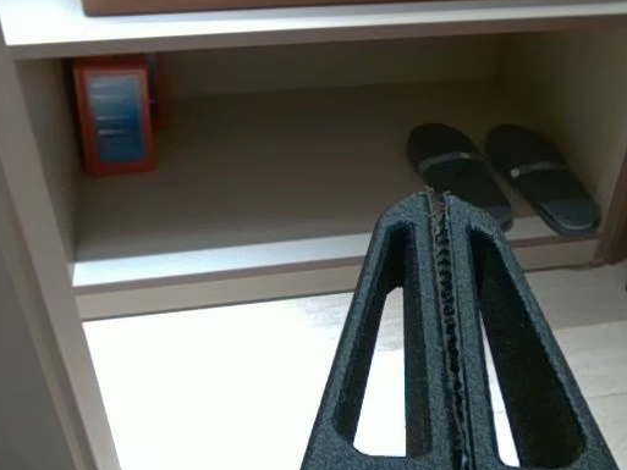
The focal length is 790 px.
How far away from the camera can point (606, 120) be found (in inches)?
45.81

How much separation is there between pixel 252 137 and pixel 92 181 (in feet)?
0.913

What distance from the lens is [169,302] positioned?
117.3 cm

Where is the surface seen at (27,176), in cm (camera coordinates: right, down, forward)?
(-19.0, -3.9, 54.4)

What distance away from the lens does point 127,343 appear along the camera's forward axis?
1119 millimetres

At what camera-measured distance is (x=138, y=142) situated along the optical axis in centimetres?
130.6

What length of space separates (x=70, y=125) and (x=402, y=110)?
0.576 m

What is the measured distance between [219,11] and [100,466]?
1.752ft

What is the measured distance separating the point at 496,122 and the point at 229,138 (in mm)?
479

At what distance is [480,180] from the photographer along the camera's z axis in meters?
1.273

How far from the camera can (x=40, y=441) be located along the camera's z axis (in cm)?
67.6

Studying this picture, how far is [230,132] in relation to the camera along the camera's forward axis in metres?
1.411

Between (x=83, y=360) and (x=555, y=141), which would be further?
(x=555, y=141)

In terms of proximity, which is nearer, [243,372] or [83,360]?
[83,360]

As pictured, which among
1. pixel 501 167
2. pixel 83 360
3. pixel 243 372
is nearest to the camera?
pixel 83 360

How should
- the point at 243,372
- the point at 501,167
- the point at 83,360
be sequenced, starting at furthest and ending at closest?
the point at 501,167 > the point at 243,372 > the point at 83,360

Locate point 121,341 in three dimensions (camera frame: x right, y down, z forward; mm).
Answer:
(-267, 150, 1124)

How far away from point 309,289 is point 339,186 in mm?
198

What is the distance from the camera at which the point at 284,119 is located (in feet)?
4.723

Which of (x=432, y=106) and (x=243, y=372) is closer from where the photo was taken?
(x=243, y=372)

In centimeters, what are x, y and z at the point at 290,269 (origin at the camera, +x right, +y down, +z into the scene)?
(-3.2, 5.1, 117.4)

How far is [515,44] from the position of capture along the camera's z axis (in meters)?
1.442

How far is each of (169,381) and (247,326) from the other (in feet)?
0.455
